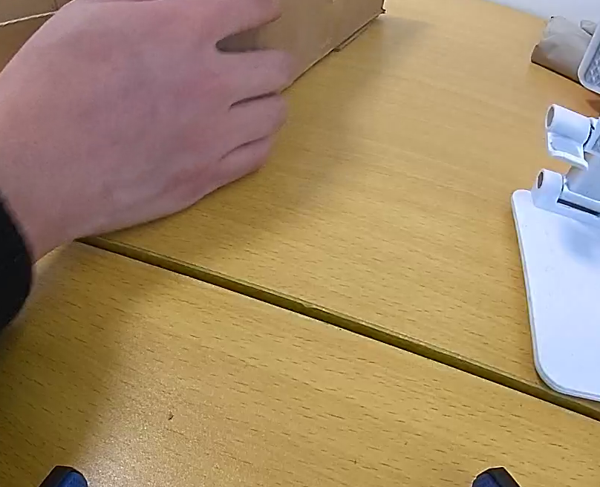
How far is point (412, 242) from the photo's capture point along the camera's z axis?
0.229 m

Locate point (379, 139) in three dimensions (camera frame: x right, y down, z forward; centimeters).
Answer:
(5.3, -7.1, 30.1)

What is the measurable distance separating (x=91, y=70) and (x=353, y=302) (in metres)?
0.145

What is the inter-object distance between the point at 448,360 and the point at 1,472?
7.48 inches

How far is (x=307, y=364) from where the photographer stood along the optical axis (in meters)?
0.177

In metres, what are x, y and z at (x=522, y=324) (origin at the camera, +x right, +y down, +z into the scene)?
(0.104, 0.034, 0.194)

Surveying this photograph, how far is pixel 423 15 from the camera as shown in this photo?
55.6 cm

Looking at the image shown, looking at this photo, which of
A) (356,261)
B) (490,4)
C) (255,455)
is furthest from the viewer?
(490,4)

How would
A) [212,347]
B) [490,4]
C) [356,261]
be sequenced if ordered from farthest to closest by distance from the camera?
[490,4] → [356,261] → [212,347]

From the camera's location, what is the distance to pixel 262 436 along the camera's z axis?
0.504 feet

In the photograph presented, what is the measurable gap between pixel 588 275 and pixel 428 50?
0.323 meters

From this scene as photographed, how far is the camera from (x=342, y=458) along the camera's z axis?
148 mm

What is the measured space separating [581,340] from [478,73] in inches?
12.61

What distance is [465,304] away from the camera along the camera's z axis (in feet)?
0.662

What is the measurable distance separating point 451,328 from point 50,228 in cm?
17.2

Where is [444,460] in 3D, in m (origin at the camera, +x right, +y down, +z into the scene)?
(0.054, 0.077, 0.148)

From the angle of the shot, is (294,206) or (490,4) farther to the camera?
(490,4)

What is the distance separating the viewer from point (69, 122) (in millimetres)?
152

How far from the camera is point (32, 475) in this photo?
0.135m

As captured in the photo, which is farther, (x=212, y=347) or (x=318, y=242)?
(x=318, y=242)

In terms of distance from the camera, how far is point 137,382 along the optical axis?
6.59 inches

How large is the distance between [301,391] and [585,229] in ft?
0.643
